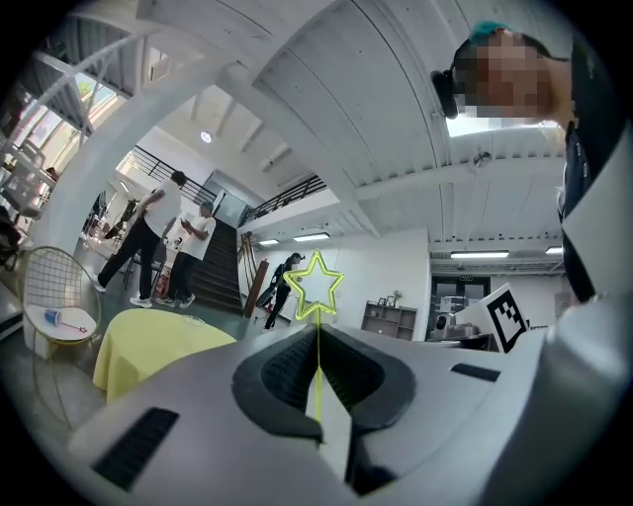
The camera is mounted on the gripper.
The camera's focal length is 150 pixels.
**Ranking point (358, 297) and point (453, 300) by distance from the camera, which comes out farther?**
Between point (453, 300) and point (358, 297), the one that lies farther from the camera is point (453, 300).

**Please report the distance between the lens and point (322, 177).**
From the lens, point (322, 177) is about 1.84 metres away.

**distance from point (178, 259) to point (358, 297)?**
The distance of point (178, 259) from point (358, 297) is about 3.21 metres.

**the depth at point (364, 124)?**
Looking through the camera, point (364, 124) is about 1.23 metres away.

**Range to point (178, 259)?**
The camera depth at point (178, 259) is 1.95 metres.

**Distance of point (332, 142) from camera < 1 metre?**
no

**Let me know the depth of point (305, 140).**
Point (305, 140) lies at roughly 1.47 metres from the camera.

